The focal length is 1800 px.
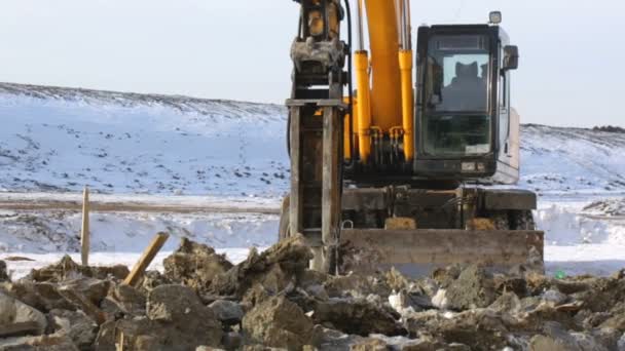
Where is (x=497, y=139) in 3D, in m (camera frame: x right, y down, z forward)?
(2.22, -0.44, 21.68)

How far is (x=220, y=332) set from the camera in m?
10.7

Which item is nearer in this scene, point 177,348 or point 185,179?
point 177,348

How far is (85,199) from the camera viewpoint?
2459cm

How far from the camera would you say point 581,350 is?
37.4ft

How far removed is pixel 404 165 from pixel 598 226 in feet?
58.4

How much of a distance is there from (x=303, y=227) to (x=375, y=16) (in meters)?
5.51

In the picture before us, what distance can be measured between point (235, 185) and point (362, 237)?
4816 cm

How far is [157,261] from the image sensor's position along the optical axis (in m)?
24.9

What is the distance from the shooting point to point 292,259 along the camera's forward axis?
1322 centimetres

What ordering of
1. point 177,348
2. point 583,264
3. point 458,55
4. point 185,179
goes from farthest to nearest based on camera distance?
point 185,179
point 583,264
point 458,55
point 177,348

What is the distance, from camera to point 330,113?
1662cm

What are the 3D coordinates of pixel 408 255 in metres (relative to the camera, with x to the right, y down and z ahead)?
(1.06, 0.88, 19.77)

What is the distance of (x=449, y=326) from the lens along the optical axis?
11418 millimetres

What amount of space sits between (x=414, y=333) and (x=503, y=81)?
1036 cm

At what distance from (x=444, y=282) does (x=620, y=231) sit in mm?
24805

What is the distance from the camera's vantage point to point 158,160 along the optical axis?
73505 millimetres

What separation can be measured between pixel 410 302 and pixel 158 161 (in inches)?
2356

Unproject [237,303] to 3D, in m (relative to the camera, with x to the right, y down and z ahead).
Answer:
(-0.50, 0.85, 11.99)

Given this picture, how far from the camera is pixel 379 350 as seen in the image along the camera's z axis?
10.1 m

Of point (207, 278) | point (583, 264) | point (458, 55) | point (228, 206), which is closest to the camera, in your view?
point (207, 278)

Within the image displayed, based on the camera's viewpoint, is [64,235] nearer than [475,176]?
No
